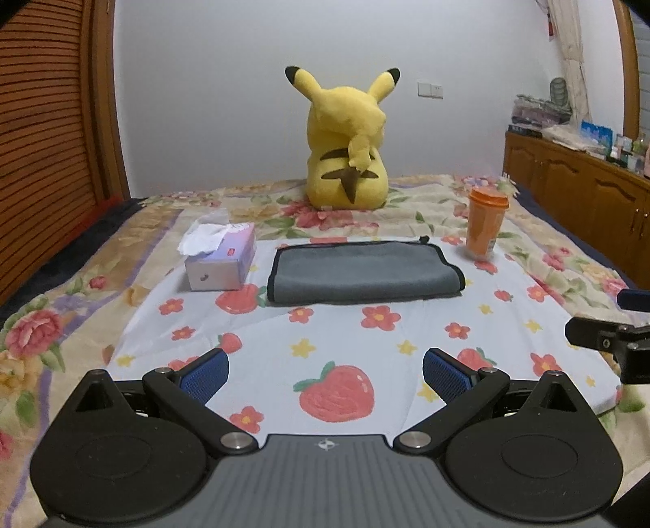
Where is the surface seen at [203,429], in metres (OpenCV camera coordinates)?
(-0.030, 0.036, 0.062)

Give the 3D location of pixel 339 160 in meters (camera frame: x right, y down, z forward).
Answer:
(0.030, -0.325, 0.767)

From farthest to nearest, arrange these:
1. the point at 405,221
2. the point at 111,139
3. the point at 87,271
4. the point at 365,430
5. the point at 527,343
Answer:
the point at 111,139, the point at 405,221, the point at 87,271, the point at 527,343, the point at 365,430

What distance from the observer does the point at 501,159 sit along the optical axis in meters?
1.755

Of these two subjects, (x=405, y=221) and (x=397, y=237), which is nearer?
(x=397, y=237)

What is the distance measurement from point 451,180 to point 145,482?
4.038 ft

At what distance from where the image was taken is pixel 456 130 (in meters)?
1.655

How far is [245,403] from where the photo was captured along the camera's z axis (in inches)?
11.29

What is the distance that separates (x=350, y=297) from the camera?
1.434ft

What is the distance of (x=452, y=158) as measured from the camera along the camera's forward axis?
176.2 centimetres

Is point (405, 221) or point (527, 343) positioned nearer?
point (527, 343)

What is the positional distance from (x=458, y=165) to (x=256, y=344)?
1.917m

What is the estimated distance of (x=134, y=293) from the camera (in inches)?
18.89

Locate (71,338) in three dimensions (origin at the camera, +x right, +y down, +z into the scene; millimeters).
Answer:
(-408, 91, 343)

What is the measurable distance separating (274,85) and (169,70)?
0.681 meters

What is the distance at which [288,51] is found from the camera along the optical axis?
4.434ft

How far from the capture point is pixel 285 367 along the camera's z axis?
0.332m

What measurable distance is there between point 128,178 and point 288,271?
6.060ft

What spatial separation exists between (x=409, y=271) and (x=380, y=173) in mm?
450

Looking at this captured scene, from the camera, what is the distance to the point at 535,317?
15.41 inches

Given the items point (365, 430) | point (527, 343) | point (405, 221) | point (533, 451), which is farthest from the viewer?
point (405, 221)

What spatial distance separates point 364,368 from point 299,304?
14.5 cm

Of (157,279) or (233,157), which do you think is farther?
(233,157)
